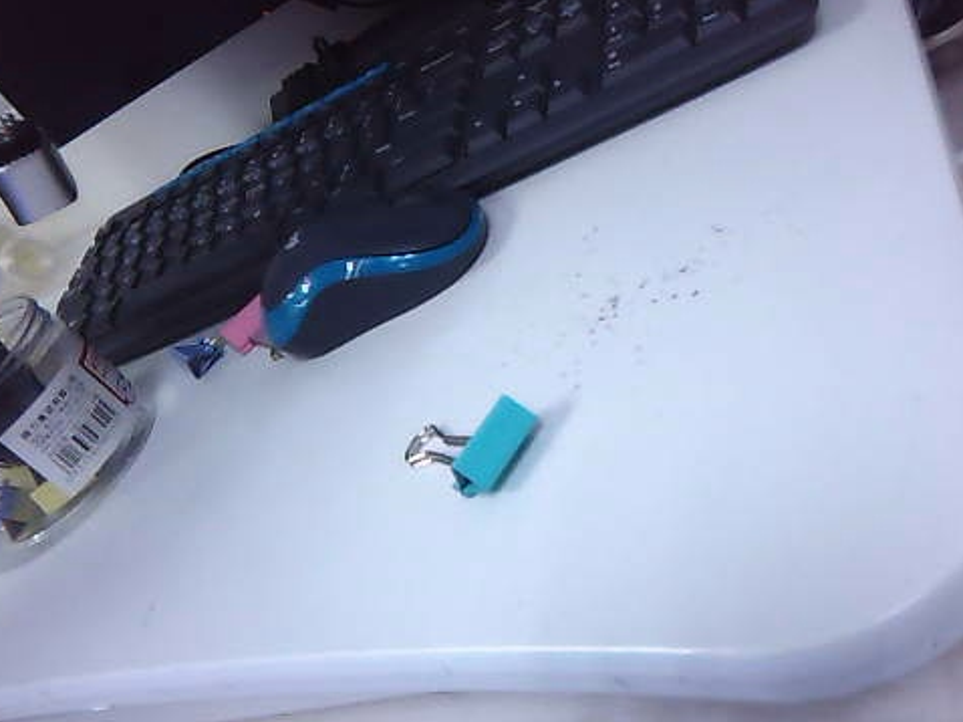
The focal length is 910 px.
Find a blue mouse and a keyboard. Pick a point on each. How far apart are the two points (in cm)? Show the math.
Blue mouse: at (353, 265), depth ≈ 33.8 cm
Keyboard: at (671, 7), depth ≈ 35.4 cm
Gap in the image plane ≈ 15.7 cm
Depth gap = 35.4 - 33.8 = 1.6 cm
Distance = √(gap in the image plane² + depth gap²) = √(15.7² + 1.6²) = 15.8 cm
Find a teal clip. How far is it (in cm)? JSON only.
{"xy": [488, 452], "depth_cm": 24.2}
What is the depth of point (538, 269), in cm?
32.0
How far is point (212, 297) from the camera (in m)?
0.438
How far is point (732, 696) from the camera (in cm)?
18.4
